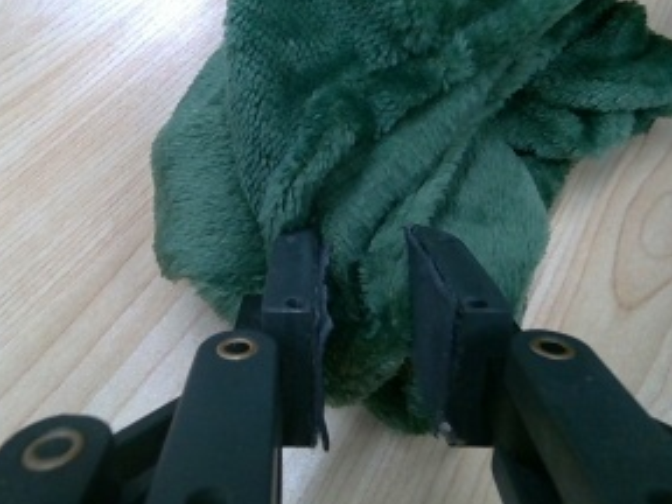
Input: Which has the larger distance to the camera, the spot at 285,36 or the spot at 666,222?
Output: spot at 666,222
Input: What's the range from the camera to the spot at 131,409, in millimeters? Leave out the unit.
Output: 137
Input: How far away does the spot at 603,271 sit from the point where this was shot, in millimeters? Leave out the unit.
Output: 152
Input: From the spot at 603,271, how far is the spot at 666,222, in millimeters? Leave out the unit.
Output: 27
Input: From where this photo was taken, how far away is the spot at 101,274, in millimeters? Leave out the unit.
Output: 153
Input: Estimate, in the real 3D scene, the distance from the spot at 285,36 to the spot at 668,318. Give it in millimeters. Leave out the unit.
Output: 129
